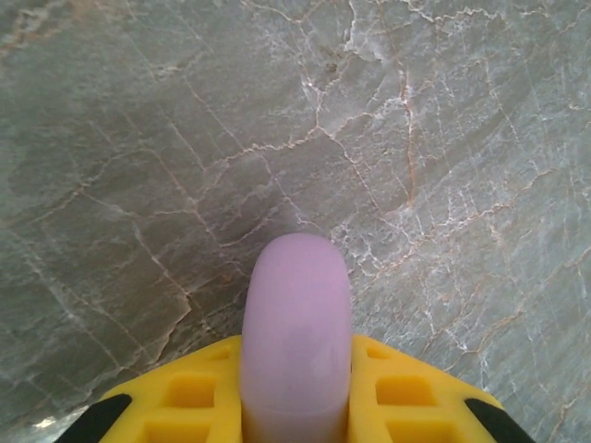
What distance separates point (179, 84) from the camera in cm? Digits only. Answer: 8.3
point (329, 378) vs point (503, 80), which is further away Answer: point (503, 80)
Which sits in front relative to the camera, point (274, 271) or point (393, 146)? Answer: point (274, 271)
Could you work out the distance between point (179, 84) and point (329, 378) in cm? Digits only. Answer: 7.0
